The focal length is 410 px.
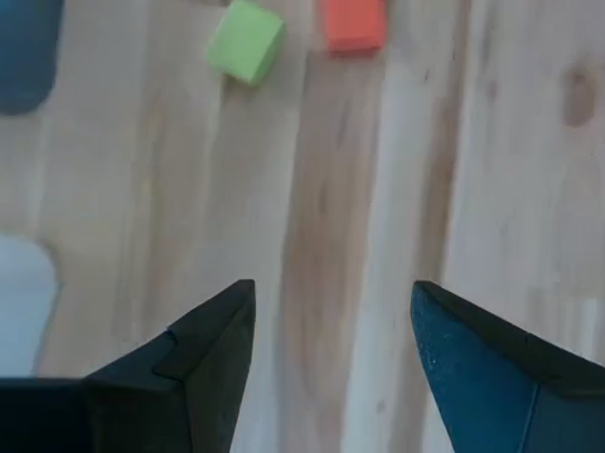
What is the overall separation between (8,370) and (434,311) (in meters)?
0.20

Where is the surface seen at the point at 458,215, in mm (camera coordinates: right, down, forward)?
(85, -6, 224)

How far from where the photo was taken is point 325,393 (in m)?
0.22

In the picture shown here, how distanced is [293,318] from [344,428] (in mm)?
66

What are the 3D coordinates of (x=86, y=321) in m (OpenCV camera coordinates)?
(-0.118, 0.052, 0.221)

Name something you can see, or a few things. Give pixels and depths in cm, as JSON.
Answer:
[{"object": "red block", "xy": [352, 23], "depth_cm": 21.2}, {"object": "green block", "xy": [246, 40], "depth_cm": 20.9}]

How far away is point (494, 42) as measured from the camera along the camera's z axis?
0.23 metres

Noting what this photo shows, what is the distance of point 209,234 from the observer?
0.731ft

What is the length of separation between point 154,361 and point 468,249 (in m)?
0.20

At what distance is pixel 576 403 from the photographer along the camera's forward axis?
53 millimetres

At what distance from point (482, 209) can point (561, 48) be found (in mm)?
102

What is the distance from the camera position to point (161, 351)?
0.07 m

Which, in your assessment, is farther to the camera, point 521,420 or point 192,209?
point 192,209

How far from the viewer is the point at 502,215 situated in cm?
22.4

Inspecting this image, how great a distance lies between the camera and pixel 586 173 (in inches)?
8.85

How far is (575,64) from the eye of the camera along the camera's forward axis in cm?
22.7

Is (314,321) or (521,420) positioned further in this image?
(314,321)
